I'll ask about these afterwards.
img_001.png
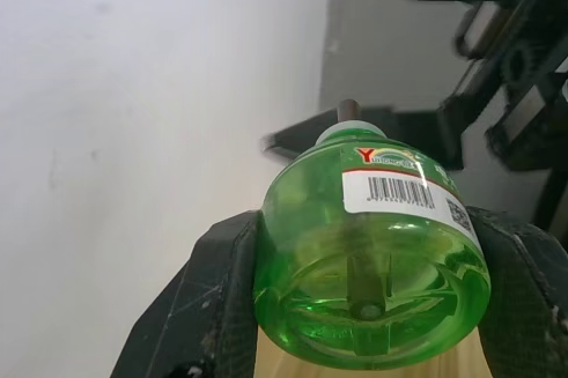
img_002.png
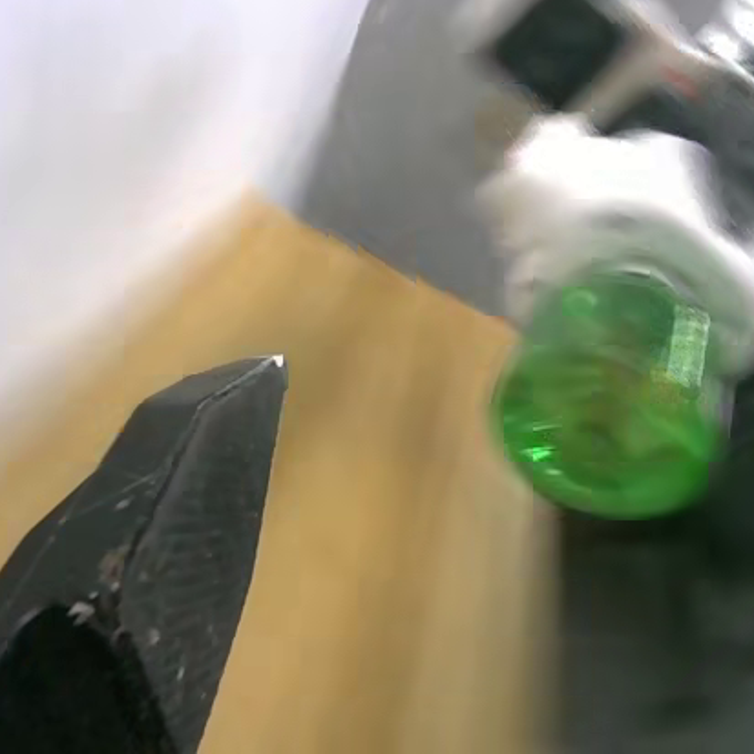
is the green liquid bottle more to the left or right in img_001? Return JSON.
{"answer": "right"}
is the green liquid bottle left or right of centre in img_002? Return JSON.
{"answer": "right"}
